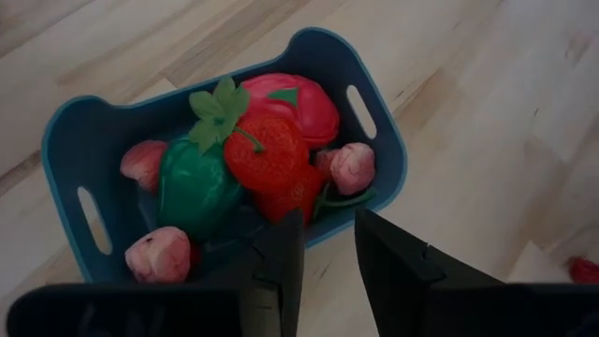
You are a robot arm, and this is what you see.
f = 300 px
- Which direction, left or right, would you tug the green pepper at (195, 188) to get it farther from the middle of the image?
[1] left
[2] right
- [1]
- If someone said the green pepper at (195, 188) is to the right of the red fruit at (304, 104) in this photo, would they be wrong?
[1] yes
[2] no
- [1]
- If a visual-servo error is the strawberry at (264, 154)'s pixel position minus the tupperware at (374, 140)'s, does the x part of that error point right or left?
[1] left
[2] right
- [1]
- Which way does the strawberry at (264, 154) slide in the picture if it's pulled away from the tupperware at (374, 140), right or left?
[1] left
[2] right
- [1]
